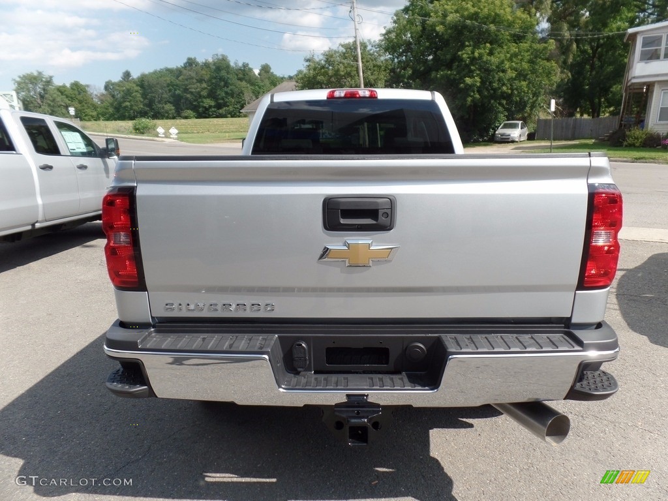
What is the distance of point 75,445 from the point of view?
3137mm

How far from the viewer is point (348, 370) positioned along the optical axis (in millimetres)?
2535

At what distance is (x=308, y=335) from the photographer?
8.10 ft

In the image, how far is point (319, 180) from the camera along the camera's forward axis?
2350 mm

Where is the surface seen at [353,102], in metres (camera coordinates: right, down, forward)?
(0.16, -1.17, 4.08)

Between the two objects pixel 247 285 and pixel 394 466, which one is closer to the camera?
pixel 247 285

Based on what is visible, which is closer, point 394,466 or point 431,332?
point 431,332

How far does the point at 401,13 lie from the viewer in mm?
37438

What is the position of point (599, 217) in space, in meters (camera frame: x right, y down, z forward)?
(1.19, -0.15, 2.30)

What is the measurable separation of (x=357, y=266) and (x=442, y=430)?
1523 millimetres

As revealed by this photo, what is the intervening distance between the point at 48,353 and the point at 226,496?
103 inches

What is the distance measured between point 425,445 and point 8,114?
6.87 m

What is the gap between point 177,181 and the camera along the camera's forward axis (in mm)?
2373

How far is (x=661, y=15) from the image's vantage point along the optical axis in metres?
39.8

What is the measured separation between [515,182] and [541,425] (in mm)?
1115

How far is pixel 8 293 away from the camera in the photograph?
6.16 metres

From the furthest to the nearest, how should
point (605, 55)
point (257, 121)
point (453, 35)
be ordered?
point (605, 55)
point (453, 35)
point (257, 121)

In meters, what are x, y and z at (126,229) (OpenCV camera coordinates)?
(-0.97, -0.10, 2.41)

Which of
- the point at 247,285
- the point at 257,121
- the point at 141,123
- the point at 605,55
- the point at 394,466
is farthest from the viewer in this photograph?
the point at 141,123

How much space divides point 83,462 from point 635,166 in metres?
21.3

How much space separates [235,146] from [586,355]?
1440 inches

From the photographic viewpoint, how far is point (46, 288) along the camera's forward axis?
631 centimetres
